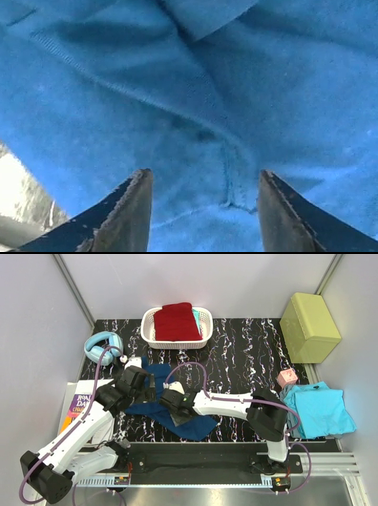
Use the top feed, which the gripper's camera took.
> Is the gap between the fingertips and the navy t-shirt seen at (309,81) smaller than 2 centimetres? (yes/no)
No
